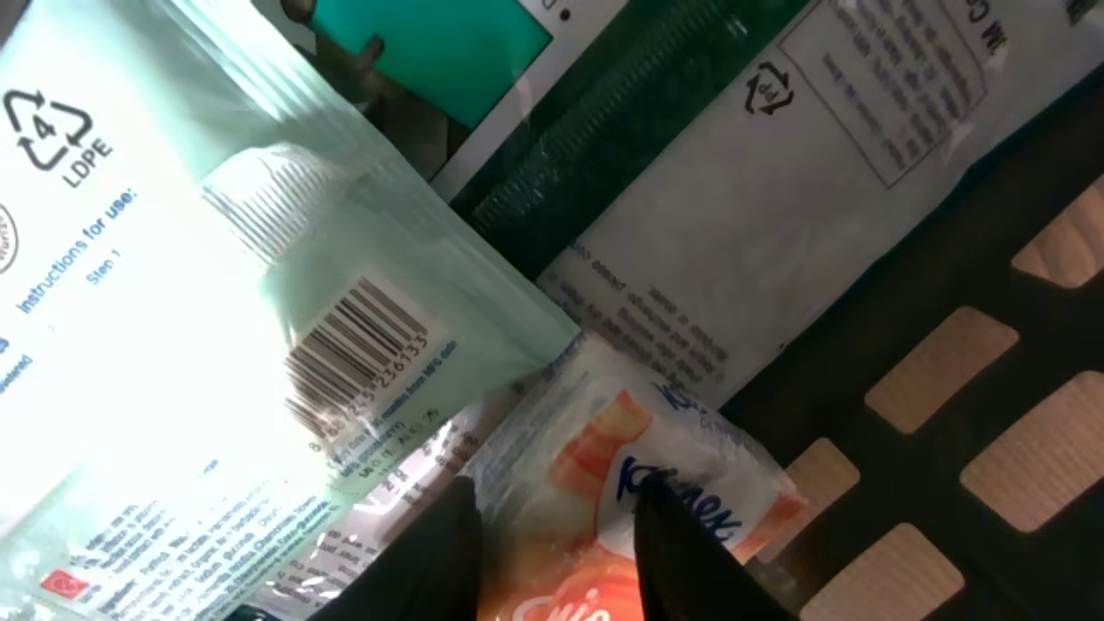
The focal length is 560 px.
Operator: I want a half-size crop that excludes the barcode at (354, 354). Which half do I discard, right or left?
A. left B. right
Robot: A.
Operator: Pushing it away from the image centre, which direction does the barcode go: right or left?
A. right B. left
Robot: B.
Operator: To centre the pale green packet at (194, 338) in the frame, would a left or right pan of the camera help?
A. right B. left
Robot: B.
